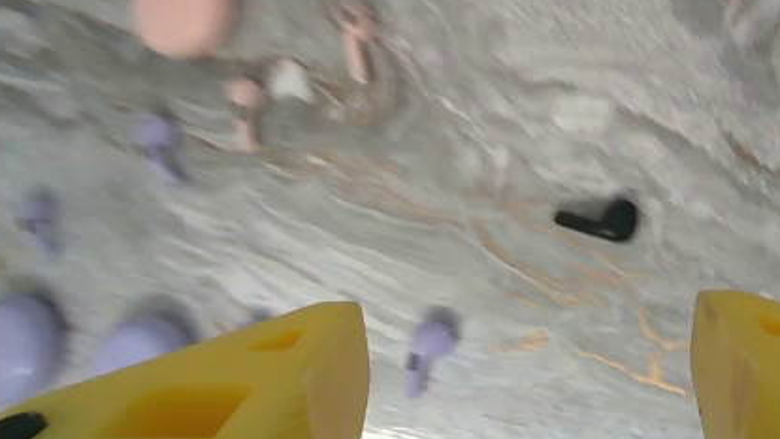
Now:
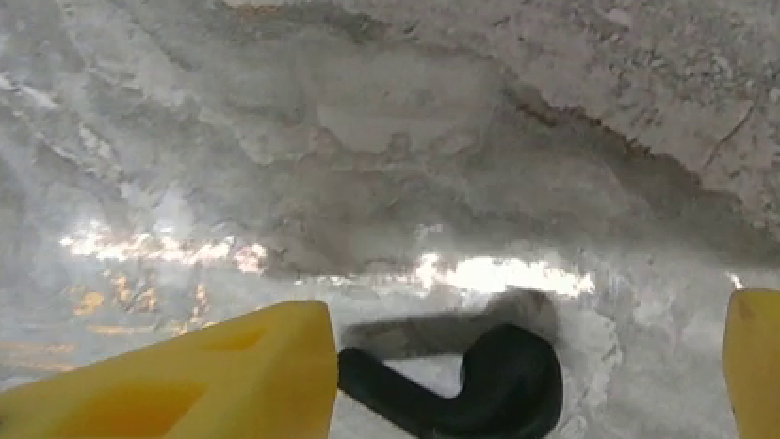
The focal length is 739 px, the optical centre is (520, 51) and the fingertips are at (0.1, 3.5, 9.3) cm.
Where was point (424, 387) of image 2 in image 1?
[587, 220]
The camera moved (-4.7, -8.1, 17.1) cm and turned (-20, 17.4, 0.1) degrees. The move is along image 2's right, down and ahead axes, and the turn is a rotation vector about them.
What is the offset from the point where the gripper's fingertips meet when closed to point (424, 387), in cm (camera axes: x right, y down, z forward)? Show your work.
Match in image 1: (587, 220)
Lens distortion: small
With the camera's turn undone = (587, 220) rotated by (20, -17.4, -0.1) degrees = (358, -43)
Disparity in y = -43 − 387 = -430 px
Pixels from centre = -43 − 51 = -94 px
Depth = (focal length × move down − pixels from centre × move ahead) ÷ disparity = (739 × (-8.1) − (-94) × 17.1) ÷ (-430) = (-5985.9 − (-1607.4)) ÷ (-430) = -4378.5 ÷ (-430) = 10.2 cm
Right of the camera = (x − centre x) × depth ÷ focal length = (424 − 520) × 10.2 ÷ 739 = -1.3 cm
Down from the camera = (y − centre y) × depth ÷ focal length = (387 − 51) × 10.2 ÷ 739 = 4.6 cm
Offset = (right, down, depth) − fingertips = (-1.3, 4.6, 10.2) − (0.1, 3.5, 9.3) = (-1.4, 1.1, 0.9) cm
Between the fingers? maybe
